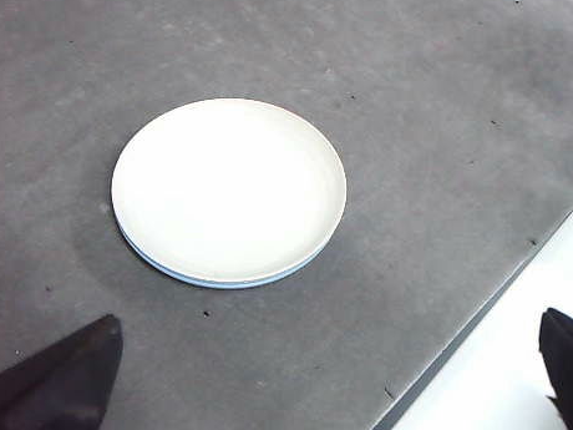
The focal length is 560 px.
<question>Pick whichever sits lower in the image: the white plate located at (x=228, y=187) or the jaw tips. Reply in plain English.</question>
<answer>In the image, the jaw tips appear lower than the white plate located at (x=228, y=187).</answer>
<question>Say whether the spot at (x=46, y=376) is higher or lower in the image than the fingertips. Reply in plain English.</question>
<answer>In the image, the spot at (x=46, y=376) appears lower than the fingertips.</answer>
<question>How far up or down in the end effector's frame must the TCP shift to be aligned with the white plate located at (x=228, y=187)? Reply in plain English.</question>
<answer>Move 4.2 in down.</answer>
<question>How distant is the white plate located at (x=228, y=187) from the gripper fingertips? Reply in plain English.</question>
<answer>approx 16.1 in</answer>
